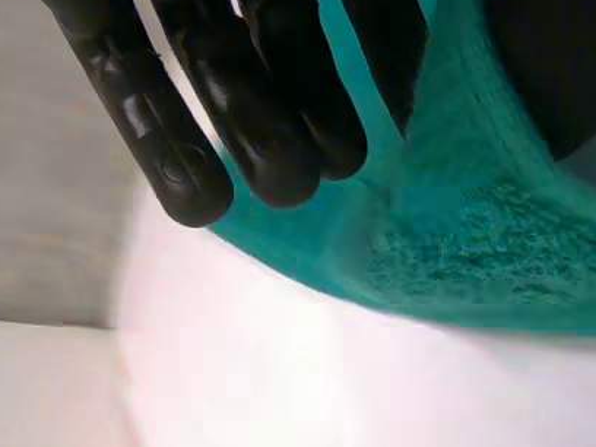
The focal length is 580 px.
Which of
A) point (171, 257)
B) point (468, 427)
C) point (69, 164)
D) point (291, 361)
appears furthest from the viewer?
point (69, 164)

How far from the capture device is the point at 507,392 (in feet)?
0.607

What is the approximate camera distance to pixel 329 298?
0.289 m

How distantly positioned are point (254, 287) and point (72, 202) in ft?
1.299

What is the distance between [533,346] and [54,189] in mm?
607

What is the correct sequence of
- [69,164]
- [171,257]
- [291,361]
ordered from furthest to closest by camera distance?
[69,164], [171,257], [291,361]

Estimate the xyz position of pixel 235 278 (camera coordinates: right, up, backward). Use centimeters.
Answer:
(-4.1, -3.7, -39.5)

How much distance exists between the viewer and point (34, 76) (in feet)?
2.066

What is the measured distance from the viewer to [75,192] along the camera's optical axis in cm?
67.9

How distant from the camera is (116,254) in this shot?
2.362 ft

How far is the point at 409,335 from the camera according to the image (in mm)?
231

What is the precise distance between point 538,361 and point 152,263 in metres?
0.470

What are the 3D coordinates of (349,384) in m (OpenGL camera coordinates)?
(0.024, -0.073, -0.259)

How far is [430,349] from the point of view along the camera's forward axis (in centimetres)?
22.0

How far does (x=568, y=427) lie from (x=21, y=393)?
51.3cm

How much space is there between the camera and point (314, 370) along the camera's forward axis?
0.942 feet

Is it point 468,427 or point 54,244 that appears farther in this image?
point 54,244

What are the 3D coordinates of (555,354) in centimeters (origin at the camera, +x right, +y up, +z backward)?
(8.0, -4.1, -17.2)

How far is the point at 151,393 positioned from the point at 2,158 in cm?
31.6

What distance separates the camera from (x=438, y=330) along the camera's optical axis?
0.714 ft

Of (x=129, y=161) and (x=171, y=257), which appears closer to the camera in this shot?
(x=171, y=257)

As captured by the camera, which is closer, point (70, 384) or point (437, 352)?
point (437, 352)
